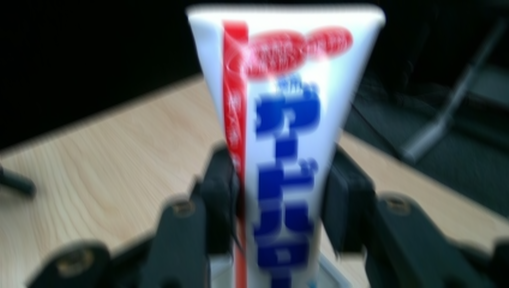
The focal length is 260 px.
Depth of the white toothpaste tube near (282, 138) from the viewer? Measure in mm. 77 millimetres
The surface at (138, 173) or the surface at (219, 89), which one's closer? The surface at (219, 89)
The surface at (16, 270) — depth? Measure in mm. 270 millimetres
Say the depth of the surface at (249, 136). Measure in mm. 77 millimetres
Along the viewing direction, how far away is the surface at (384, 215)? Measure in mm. 64 millimetres
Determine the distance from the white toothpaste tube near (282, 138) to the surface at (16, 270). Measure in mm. 346 millimetres
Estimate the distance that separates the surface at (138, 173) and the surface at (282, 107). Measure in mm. 345 millimetres
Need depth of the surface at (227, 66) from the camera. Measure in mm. 73 millimetres
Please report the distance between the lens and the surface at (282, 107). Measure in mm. 74 millimetres
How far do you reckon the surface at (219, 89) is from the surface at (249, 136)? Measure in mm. 16 millimetres
